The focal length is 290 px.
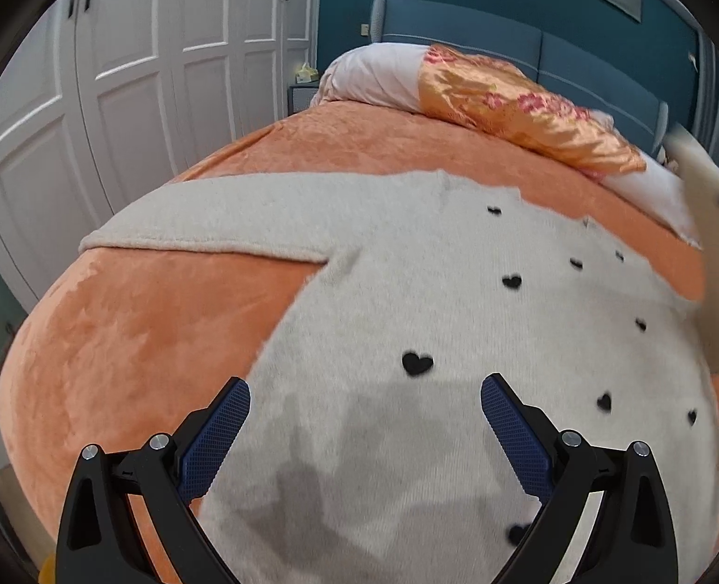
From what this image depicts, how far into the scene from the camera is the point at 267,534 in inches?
3.80

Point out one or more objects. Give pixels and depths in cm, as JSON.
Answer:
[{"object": "sweater", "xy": [412, 313], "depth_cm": 20.1}, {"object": "bed", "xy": [132, 336], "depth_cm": 17.5}]

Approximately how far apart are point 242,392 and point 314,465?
0.195 ft

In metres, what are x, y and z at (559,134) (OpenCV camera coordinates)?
(0.548, -0.444, 0.573)

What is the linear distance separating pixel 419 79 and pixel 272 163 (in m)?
0.58

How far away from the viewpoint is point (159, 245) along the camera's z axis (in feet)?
0.80

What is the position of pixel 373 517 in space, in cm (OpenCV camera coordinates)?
(0.6, 10.9, 10.9)

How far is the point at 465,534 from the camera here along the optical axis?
0.330 feet

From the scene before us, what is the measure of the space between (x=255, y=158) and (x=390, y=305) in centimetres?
36.0

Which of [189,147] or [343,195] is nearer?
[343,195]

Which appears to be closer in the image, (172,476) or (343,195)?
(172,476)

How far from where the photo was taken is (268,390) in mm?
151

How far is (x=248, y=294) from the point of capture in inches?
8.56

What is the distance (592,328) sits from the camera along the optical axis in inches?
7.86

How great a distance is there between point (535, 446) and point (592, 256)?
1.132 feet

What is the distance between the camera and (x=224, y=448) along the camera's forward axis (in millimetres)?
81

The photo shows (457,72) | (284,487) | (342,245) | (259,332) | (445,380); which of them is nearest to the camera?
(284,487)

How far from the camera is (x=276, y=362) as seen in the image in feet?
0.54
